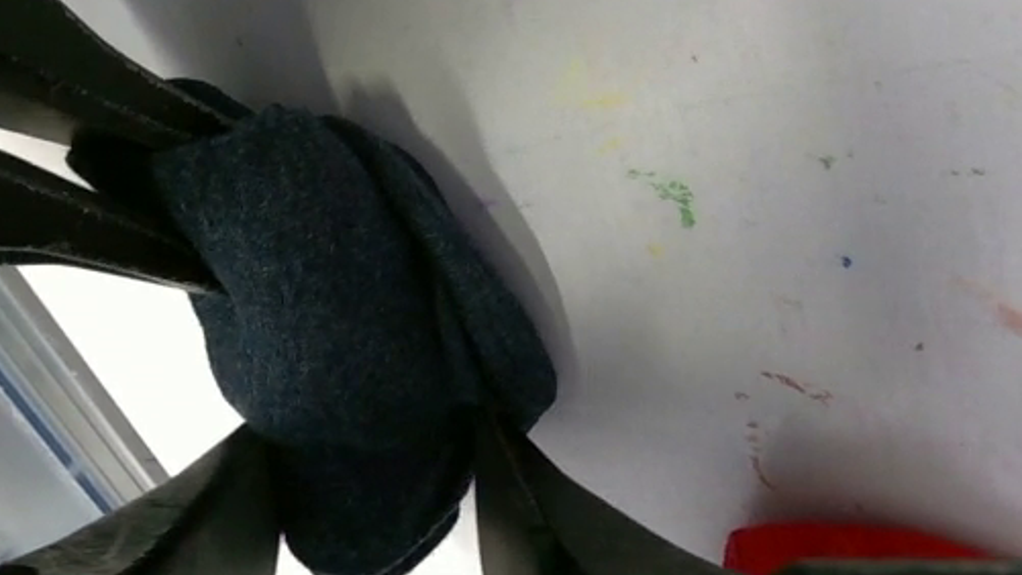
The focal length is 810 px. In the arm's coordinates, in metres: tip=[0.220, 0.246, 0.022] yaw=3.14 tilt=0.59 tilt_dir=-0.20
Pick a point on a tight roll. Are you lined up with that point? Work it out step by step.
Tight roll: at (331, 308)
Going straight down, the gripper lands at: (419, 378)
Error right in the image ≈ 0.003 m
Error up in the image ≈ 0.041 m
Image right, in the arm's axes = (cos(yaw), sin(yaw)) = (cos(3.14), sin(3.14)) = (-1.000, 0.002)
Image up, in the arm's axes = (-sin(yaw), cos(yaw)) = (-0.002, -1.000)
Move = error right × image right + error up × image up = 0.003 × (-1.000, 0.002) + 0.041 × (-0.002, -1.000) = (-0.003, -0.041) m
Target = tip + move = (0.220, 0.246) + (-0.003, -0.041) = (0.217, 0.205) m
Distance to move = √((-0.003)² + (-0.041)²) = 0.041 m
Lined up (within 0.02 m)? 0.041 ≥ 0.02, so no
